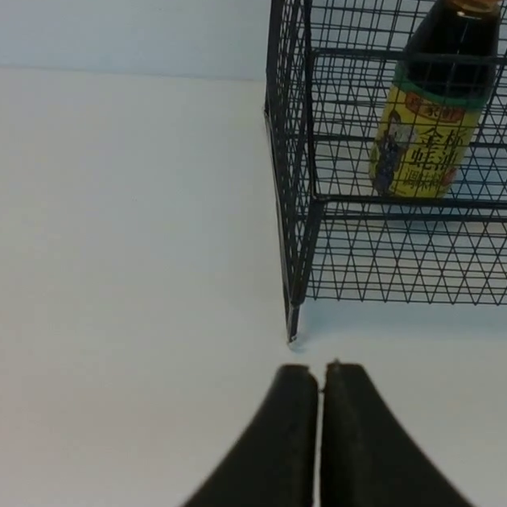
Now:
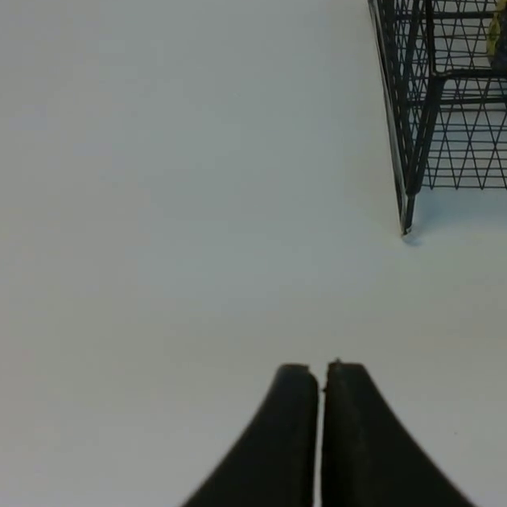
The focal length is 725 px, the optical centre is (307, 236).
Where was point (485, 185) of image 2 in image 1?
[365, 297]
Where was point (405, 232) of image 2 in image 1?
[290, 339]
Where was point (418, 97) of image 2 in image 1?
[303, 212]
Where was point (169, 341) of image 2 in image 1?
[43, 452]
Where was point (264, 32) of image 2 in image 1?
[161, 141]
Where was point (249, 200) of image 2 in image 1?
[136, 306]
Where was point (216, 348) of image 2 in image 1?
[92, 459]
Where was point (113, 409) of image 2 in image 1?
out of view
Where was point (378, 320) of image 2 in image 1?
hidden
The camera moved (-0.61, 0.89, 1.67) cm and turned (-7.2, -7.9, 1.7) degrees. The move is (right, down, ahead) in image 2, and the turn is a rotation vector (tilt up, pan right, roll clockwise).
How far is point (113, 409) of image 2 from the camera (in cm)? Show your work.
In image 1: out of view, so can't triangulate
Depth by eye ≈ 33.1 cm
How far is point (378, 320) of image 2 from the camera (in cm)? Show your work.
In image 1: hidden, so can't triangulate
Depth by eye ≈ 36.4 cm
